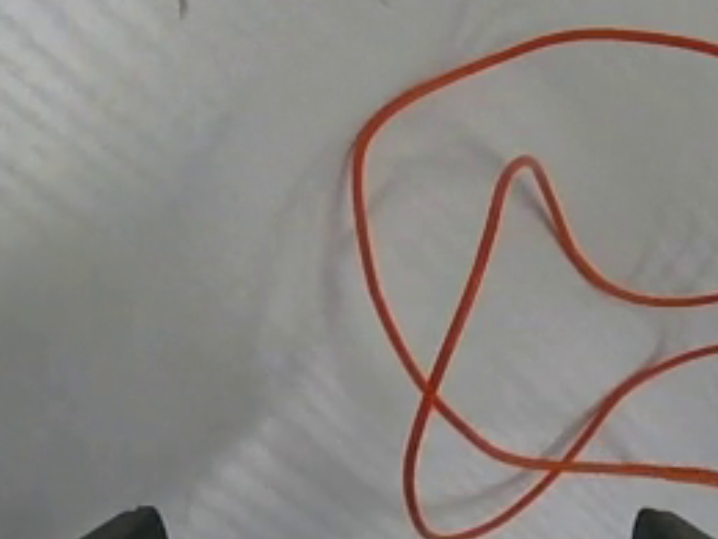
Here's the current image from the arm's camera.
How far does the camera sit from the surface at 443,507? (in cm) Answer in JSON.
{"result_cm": 20.4}
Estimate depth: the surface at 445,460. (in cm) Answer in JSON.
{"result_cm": 20.3}
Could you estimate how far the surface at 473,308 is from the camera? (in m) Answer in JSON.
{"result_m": 0.202}
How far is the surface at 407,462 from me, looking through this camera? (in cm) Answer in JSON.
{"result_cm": 19.9}
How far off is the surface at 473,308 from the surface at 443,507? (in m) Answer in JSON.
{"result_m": 0.038}
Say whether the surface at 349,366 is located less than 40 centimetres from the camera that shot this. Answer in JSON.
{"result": true}
